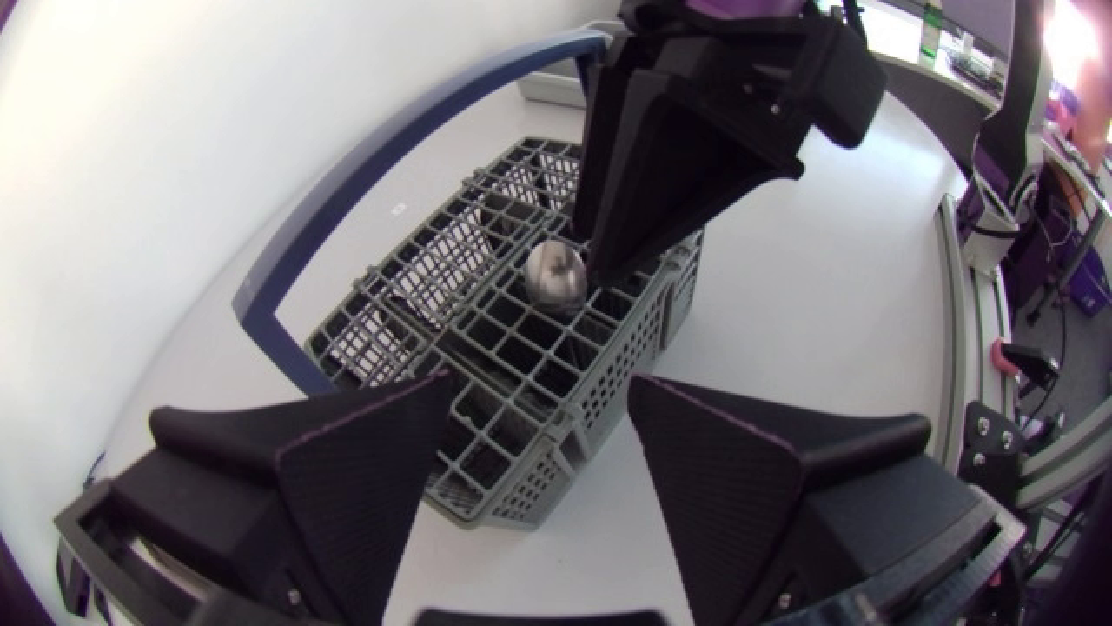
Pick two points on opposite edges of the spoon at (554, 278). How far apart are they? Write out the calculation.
Actual size ≈ 3.2 cm
Edge pixels: (554, 240), (554, 312)
Apparent size = 312 - 240 = 72 px
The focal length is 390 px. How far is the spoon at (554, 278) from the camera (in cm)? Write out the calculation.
Distance from the camera = focal length × actual size / apparent size = 390 × 3.2 / 72 = 17.3 cm
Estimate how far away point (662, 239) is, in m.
0.12
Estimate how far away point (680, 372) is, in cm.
27.0
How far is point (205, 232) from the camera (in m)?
0.46
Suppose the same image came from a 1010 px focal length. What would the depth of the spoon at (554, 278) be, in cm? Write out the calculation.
Distance from the camera = focal length × actual size / apparent size = 1010 × 3.2 / 72 = 44.9 cm
